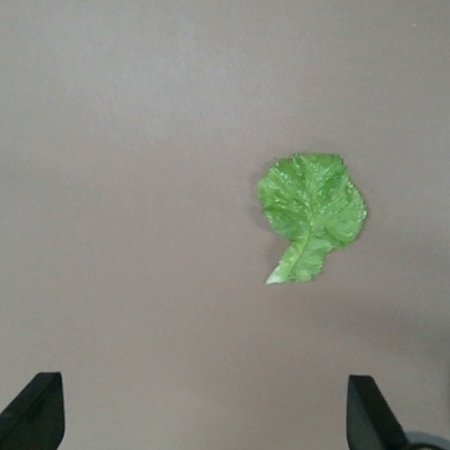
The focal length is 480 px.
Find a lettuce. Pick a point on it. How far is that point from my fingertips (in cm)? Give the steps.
Where the fingertips would meet: pixel (204, 402), depth ≈ 16.4 cm
Lettuce: pixel (312, 213), depth ≈ 57.1 cm
Ahead = object depth − fingertip depth = 57.1 − 16.4 = 40.7 cm
Right of the fingertips ≈ 10.2 cm
Down from the fingertips ≈ -7.1 cm
Straight-line distance = √(ahead² + right² + down²) = √(40.7² + 10.2² + (-7.1)²) = 42.6 cm
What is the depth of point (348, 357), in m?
0.601
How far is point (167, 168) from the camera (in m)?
0.597
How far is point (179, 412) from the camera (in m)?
0.641
